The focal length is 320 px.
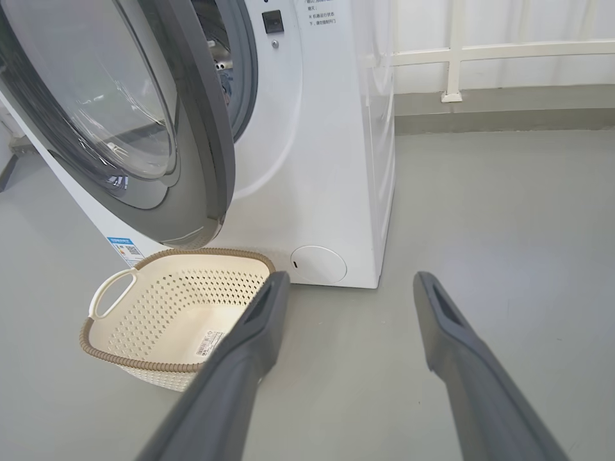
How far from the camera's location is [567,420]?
370mm

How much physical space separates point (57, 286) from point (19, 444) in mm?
385

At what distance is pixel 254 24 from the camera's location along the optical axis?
35.4cm

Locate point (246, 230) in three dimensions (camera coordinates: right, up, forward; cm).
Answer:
(-10.5, 0.0, 55.9)

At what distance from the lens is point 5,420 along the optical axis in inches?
22.14

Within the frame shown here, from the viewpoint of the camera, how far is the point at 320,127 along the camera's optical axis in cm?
39.2

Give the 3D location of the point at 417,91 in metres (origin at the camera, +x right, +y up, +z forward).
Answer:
(0.402, 0.511, 1.120)

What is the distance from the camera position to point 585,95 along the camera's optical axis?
938 mm

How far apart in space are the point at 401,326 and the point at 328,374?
5.70 inches

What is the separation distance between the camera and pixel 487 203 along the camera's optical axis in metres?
0.72

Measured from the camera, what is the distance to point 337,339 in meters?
0.53

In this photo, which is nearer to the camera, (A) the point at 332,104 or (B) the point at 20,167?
(A) the point at 332,104

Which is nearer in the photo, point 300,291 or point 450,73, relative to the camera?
point 300,291

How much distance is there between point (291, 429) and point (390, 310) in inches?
9.55

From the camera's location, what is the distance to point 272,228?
0.54 m

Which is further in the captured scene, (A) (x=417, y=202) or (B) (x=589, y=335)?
(A) (x=417, y=202)

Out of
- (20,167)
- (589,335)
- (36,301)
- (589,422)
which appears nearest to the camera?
(589,422)

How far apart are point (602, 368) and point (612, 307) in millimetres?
124

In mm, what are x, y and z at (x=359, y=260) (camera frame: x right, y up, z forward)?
(89, -53, 532)

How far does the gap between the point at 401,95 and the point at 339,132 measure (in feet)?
2.94

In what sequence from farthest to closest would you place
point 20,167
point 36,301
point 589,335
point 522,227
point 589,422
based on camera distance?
point 20,167 → point 36,301 → point 522,227 → point 589,335 → point 589,422

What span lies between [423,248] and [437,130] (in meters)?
0.58

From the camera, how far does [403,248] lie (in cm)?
66.3
